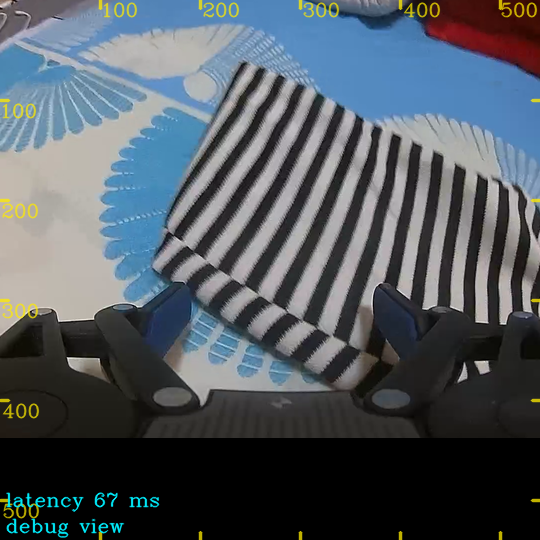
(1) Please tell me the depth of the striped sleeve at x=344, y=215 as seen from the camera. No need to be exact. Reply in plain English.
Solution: Along the camera's viewing axis, the striped sleeve at x=344, y=215 is 9 inches out.
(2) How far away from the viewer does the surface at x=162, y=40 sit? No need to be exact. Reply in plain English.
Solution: The scene depth at the surface at x=162, y=40 is 14 inches.
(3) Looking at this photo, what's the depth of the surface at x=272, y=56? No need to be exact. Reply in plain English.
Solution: The range from the camera to the surface at x=272, y=56 is 14 inches.
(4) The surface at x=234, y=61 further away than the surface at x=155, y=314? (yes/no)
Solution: Yes.
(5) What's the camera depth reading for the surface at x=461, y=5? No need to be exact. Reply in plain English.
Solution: The range from the camera to the surface at x=461, y=5 is 17 inches.
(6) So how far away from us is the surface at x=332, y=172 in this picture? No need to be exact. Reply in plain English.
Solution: The distance between the lens and the surface at x=332, y=172 is 9 inches.
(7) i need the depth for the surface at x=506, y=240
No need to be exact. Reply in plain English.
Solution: The camera is separated from the surface at x=506, y=240 by 8 inches.
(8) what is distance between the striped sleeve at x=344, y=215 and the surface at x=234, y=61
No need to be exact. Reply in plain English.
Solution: Between the striped sleeve at x=344, y=215 and the surface at x=234, y=61, the distance is 9 inches.
